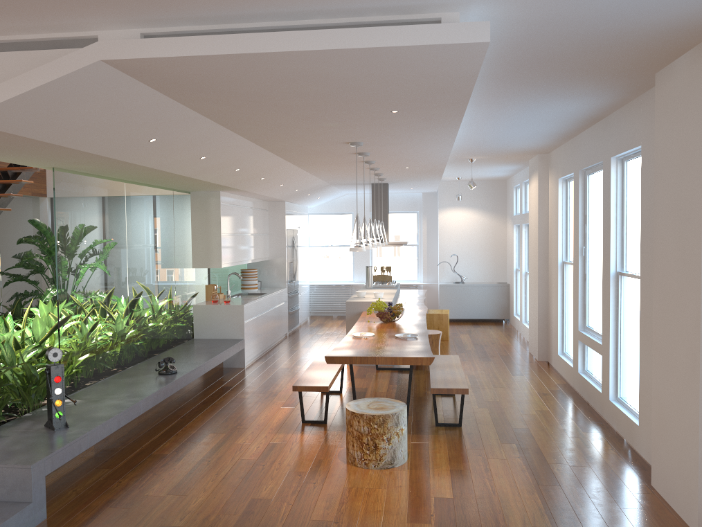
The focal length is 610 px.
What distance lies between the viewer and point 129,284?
6241 millimetres

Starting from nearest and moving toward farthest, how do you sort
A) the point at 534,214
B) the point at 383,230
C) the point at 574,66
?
the point at 574,66 < the point at 534,214 < the point at 383,230

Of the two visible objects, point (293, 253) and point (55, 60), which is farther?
point (293, 253)

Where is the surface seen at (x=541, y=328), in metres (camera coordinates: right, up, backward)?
(2.51, -0.86, -8.07)

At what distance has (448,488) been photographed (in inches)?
161

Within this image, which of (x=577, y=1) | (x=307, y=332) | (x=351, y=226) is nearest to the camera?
(x=577, y=1)

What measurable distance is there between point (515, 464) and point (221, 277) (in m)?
5.69

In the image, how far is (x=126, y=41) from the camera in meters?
2.87

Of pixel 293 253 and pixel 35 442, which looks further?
pixel 293 253

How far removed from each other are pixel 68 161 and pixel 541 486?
411 centimetres

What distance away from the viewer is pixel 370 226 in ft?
23.1

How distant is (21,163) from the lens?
15.5ft

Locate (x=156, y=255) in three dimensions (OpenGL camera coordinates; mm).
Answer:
(-2177, 93, -6861)

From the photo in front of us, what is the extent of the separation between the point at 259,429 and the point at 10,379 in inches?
80.1

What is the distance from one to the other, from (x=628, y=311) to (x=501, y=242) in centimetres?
686

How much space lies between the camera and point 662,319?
153 inches

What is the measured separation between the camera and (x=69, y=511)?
3805 millimetres

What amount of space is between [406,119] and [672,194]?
6.02 feet

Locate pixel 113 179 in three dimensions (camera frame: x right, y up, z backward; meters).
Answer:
(-2.29, 0.81, -5.92)

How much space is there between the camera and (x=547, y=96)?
15.1 feet

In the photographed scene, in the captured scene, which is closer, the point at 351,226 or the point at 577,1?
the point at 577,1

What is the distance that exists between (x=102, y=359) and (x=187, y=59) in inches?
145

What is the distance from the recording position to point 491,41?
3265mm
